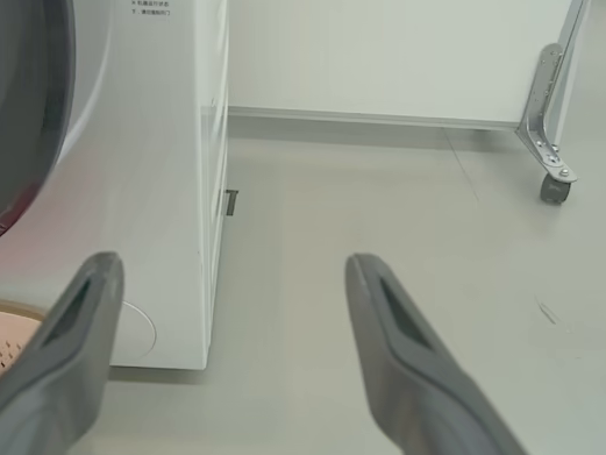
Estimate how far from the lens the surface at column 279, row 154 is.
109.0 cm

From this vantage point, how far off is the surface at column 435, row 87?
106.9 cm

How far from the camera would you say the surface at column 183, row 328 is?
57.0 cm

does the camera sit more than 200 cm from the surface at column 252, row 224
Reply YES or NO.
NO

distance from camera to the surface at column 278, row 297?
76.5 cm

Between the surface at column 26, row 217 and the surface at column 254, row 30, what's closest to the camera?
the surface at column 26, row 217

